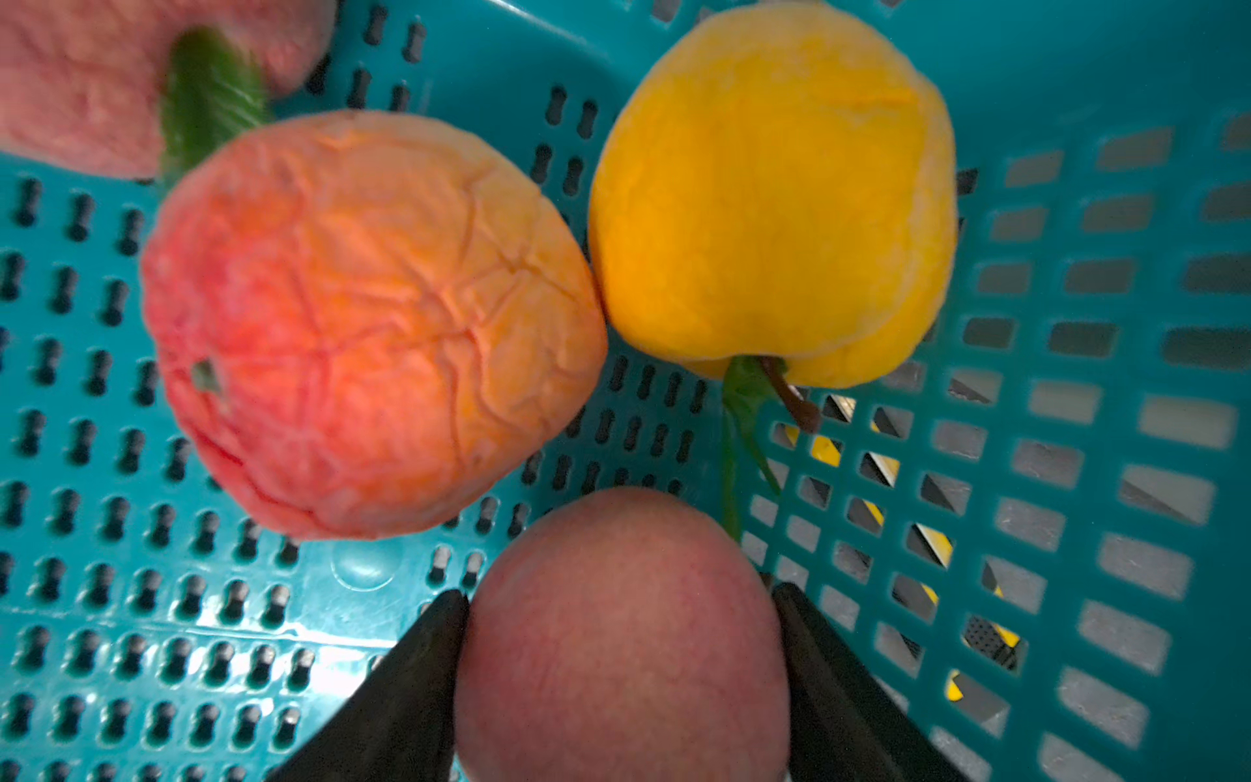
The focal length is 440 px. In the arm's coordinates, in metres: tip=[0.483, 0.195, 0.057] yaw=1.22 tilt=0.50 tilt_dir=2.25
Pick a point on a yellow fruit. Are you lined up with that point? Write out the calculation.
Yellow fruit: pixel (773, 197)
Spot straight below the gripper: (618, 628)
Offset right in the image ≈ 0.015 m
Offset up in the image ≈ 0.078 m
Image right, in the arm's axes = (cos(yaw), sin(yaw)) = (cos(1.22), sin(1.22)) = (0.344, 0.939)
Image up, in the arm's axes = (-sin(yaw), cos(yaw)) = (-0.939, 0.344)
Move = offset right × image right + offset up × image up = 0.015 × (0.344, 0.939) + 0.078 × (-0.939, 0.344) = (-0.068, 0.041) m
Goal = tip + move = (0.483, 0.195) + (-0.068, 0.041) = (0.415, 0.236) m
Length of the move = √((-0.068)² + 0.041²) = 0.079 m
Lined up (within 0.02 m)? 0.079 ≥ 0.02, so no
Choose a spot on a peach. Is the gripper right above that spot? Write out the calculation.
Peach: pixel (622, 636)
Spot straight below the gripper: (618, 628)
Offset right in the image ≈ -0.006 m
Offset up in the image ≈ 0.014 m
Image right, in the arm's axes = (cos(yaw), sin(yaw)) = (cos(1.22), sin(1.22)) = (0.344, 0.939)
Image up, in the arm's axes = (-sin(yaw), cos(yaw)) = (-0.939, 0.344)
Move = offset right × image right + offset up × image up = -0.006 × (0.344, 0.939) + 0.014 × (-0.939, 0.344) = (-0.015, -0.001) m
Goal = tip + move = (0.483, 0.195) + (-0.015, -0.001) = (0.468, 0.194) m
Length of the move = √((-0.015)² + (-0.001)²) = 0.015 m
Lined up (within 0.02 m)? 0.015 < 0.02, so yes
